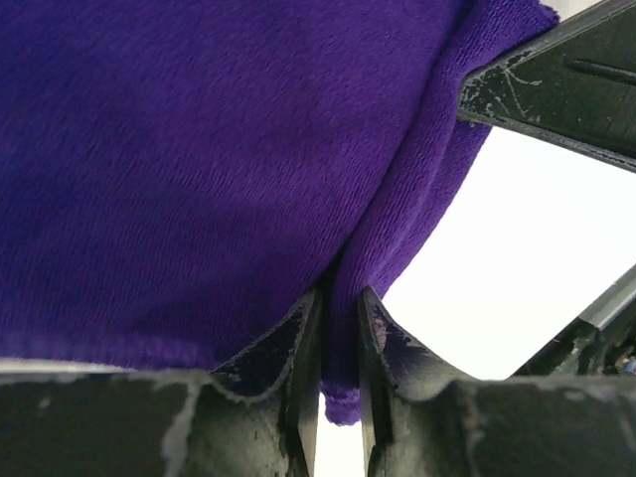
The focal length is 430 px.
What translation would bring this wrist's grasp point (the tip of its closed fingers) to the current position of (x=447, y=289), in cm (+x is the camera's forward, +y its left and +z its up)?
(5.2, -5.5, -0.5)

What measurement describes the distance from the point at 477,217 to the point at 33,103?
0.549 ft

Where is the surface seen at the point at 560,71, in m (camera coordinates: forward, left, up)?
(0.125, -0.074, 0.051)

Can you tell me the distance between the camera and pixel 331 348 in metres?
0.140

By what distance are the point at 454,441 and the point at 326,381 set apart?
0.111 metres

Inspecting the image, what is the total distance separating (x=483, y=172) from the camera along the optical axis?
18.4 centimetres

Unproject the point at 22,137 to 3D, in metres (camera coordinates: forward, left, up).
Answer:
(0.095, 0.063, 0.022)

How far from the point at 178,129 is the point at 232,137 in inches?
0.55

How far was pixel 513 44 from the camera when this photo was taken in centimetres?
14.1

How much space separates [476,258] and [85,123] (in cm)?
17.1

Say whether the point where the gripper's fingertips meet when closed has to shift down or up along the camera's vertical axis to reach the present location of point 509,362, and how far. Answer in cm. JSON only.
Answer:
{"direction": "down", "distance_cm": 6.1}

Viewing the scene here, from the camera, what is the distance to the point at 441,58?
140mm

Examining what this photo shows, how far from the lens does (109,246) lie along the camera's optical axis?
11.1 centimetres

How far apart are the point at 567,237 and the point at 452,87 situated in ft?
0.537

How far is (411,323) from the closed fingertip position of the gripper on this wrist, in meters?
0.062

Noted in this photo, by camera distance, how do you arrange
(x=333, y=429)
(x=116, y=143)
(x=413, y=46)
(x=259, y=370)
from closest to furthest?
(x=259, y=370)
(x=116, y=143)
(x=413, y=46)
(x=333, y=429)

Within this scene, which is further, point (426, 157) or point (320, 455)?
point (320, 455)

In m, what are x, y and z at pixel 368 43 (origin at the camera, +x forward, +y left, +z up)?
(0.126, -0.015, 0.058)

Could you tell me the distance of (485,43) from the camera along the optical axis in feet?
0.452

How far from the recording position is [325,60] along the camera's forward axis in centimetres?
12.2

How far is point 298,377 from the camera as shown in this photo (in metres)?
0.084

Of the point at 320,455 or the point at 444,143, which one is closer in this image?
the point at 444,143

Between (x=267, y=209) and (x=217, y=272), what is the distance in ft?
0.079

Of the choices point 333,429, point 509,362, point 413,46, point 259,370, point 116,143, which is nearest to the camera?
point 259,370

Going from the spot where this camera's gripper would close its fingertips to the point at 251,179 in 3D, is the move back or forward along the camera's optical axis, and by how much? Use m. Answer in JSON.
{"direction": "back", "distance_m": 0.025}

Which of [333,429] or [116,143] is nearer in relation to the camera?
[116,143]

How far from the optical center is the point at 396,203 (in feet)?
0.468
